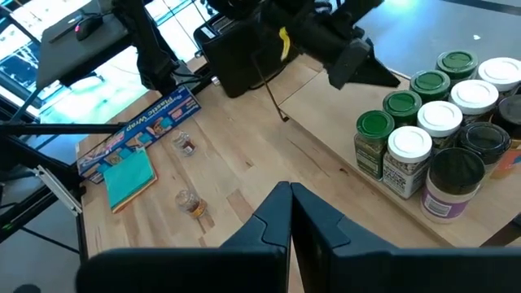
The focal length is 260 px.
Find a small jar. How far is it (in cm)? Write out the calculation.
Location: (440, 116)
Edge pixels: (427, 131), (461, 112)
Size in the image = √((461 - 427)² + (131 - 112)²) = 39 px
True size ≈ 4.2 cm
Distance = focal length × true size / size in the image = 260 × 4.2 / 39 = 28.0 cm
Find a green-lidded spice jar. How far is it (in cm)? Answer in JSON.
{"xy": [375, 122], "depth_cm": 32.9}
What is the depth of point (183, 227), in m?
0.527
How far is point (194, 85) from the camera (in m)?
0.765
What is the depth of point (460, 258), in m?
0.034
